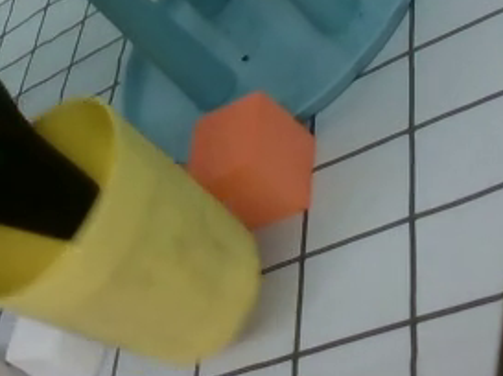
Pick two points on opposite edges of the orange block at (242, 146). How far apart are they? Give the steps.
Physical size ≈ 4.7 cm
Edge pixels: (207, 115), (307, 205)
Size in pixels = √((307 − 207)² + (205 − 115)²) = 135 px
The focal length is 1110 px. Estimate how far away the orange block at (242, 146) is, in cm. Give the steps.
Distance from the camera = focal length × physical size / size in pixels = 1110 × 4.7 / 135 = 38.6 cm
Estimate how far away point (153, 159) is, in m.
0.34
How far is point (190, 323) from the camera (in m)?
0.34
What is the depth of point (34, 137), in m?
0.33
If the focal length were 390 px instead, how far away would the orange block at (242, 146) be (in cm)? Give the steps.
Distance from the camera = focal length × physical size / size in pixels = 390 × 4.7 / 135 = 13.6 cm
